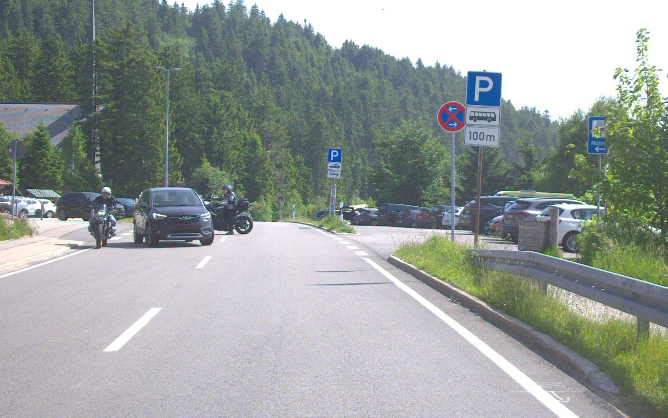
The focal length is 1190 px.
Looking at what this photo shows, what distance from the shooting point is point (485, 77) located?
20282mm

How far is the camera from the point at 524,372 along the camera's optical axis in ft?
32.9

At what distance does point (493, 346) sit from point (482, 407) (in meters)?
3.22

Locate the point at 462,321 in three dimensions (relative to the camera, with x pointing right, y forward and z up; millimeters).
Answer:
(1508, 13721, -1336)

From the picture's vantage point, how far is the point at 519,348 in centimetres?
1143

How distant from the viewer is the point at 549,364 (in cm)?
1043

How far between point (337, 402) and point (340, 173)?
4221cm

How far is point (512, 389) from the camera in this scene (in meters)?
9.15

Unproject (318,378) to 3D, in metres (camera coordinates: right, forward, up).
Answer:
(-0.11, 9.78, -1.41)

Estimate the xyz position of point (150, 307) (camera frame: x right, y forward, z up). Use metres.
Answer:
(-2.36, 15.46, -1.31)

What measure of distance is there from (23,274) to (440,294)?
8.51 m

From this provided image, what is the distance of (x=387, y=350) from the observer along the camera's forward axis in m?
11.3

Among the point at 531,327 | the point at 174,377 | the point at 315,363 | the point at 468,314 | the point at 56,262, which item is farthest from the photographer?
the point at 56,262

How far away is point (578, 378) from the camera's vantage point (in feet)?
32.0

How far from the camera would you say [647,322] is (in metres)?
9.93

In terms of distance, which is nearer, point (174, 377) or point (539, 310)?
point (174, 377)

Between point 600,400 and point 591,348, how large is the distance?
67.8 inches

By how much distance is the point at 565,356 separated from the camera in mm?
10430

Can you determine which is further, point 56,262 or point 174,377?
point 56,262

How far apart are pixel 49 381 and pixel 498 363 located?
12.6 feet

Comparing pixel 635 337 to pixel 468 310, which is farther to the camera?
pixel 468 310

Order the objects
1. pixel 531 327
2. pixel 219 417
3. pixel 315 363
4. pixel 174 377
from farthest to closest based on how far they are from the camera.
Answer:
1. pixel 531 327
2. pixel 315 363
3. pixel 174 377
4. pixel 219 417

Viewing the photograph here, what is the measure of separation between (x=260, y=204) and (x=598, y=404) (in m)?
32.5
